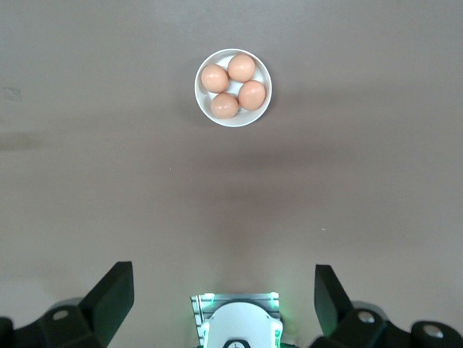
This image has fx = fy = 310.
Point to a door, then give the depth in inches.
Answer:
I can't find the door in this picture.
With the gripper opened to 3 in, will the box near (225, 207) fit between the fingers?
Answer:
This photo doesn't show any box.
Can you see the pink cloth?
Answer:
No.
What would you say the width of the bowl near (263, 71) is? Roughly is fine. Reply in plain English.
Answer:
Measured across, the bowl near (263, 71) comes to 5 in.
